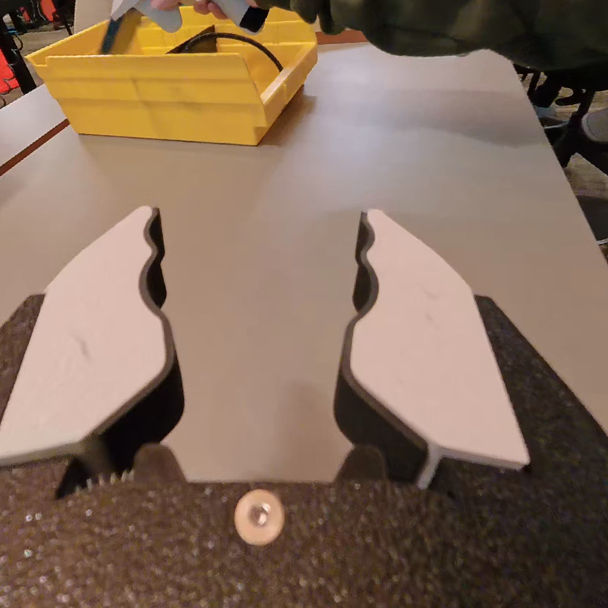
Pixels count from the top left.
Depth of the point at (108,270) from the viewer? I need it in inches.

3.6 in

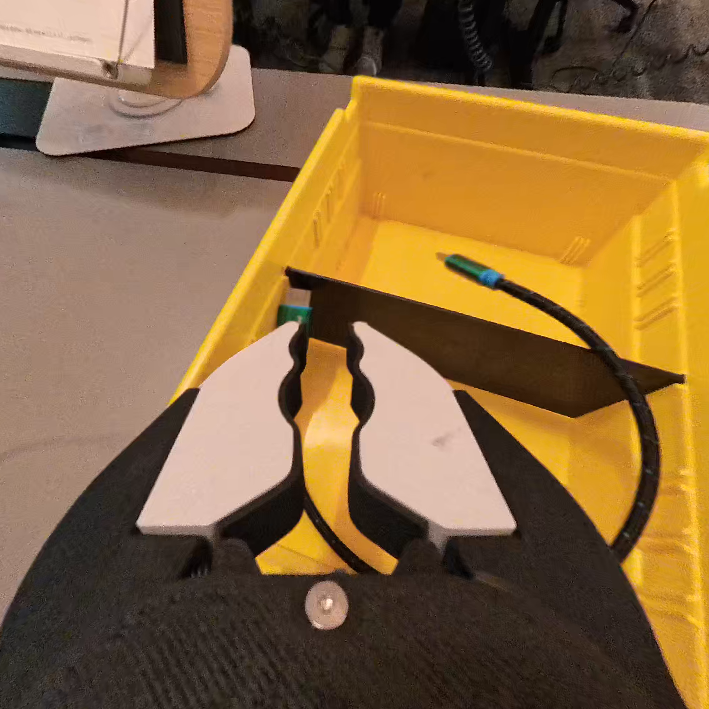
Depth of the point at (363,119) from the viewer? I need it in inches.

9.8 in

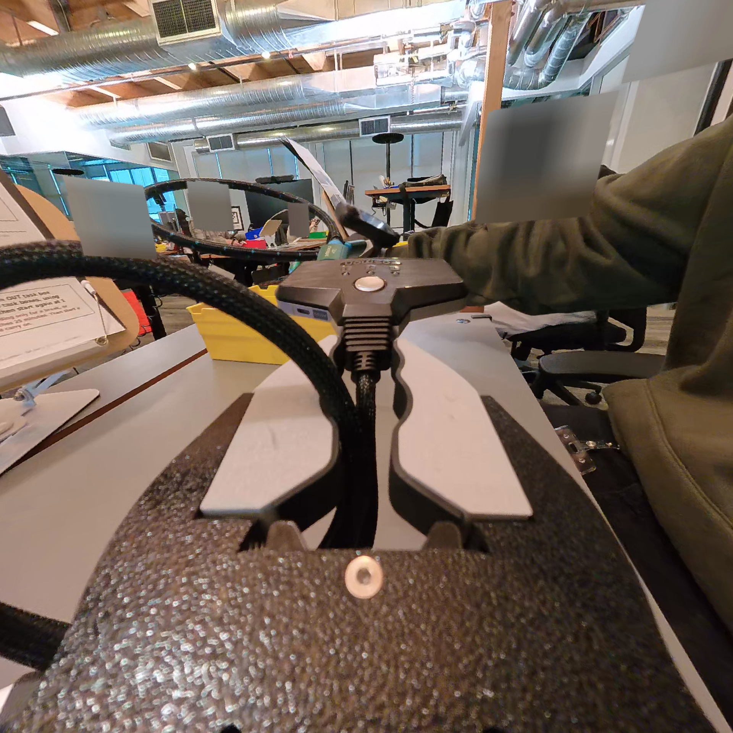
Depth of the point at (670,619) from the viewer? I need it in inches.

8.1 in

